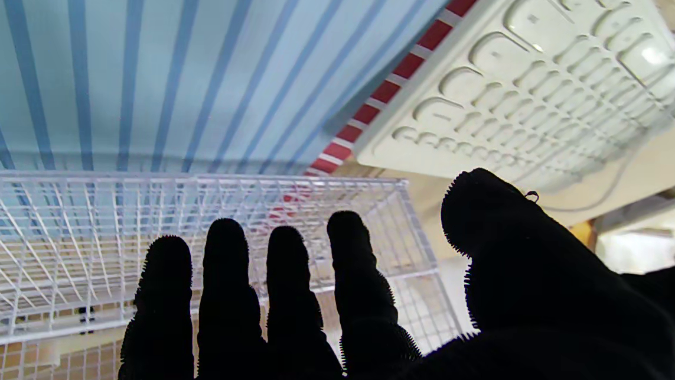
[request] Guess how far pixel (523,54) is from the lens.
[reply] About 163 mm
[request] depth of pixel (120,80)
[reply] About 133 mm
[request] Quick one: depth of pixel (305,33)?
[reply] About 137 mm
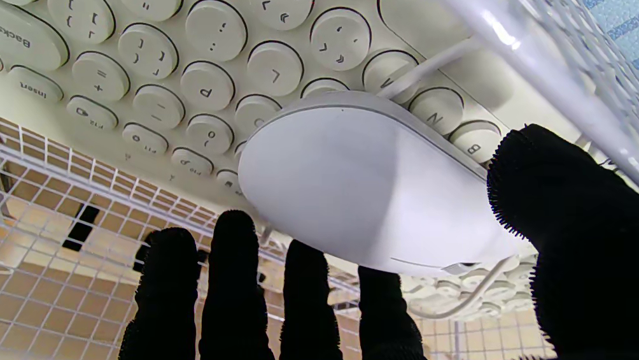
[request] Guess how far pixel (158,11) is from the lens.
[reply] About 97 mm
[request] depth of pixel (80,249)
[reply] About 378 mm
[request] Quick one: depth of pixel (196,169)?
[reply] About 143 mm
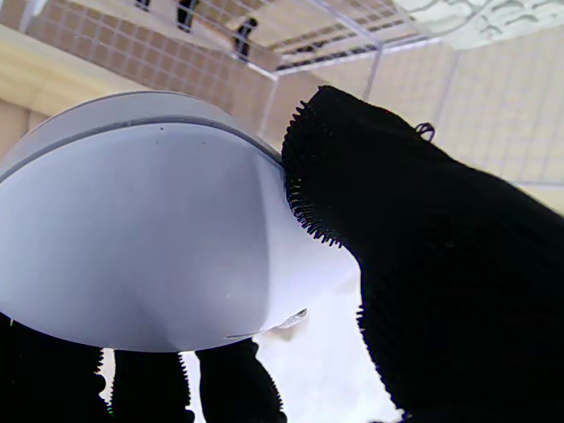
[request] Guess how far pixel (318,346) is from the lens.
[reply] About 774 mm
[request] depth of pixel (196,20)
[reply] About 553 mm
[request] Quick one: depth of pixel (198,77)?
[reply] About 571 mm
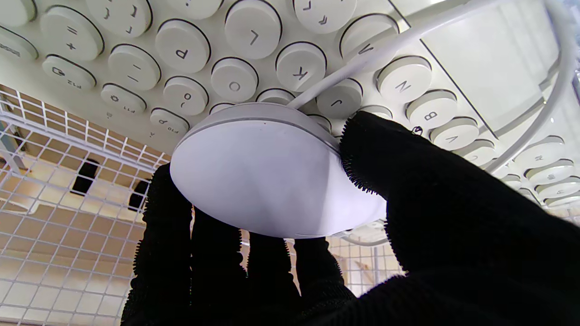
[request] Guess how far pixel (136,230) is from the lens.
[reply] About 374 mm
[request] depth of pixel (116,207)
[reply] About 364 mm
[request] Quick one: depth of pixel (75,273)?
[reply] About 315 mm
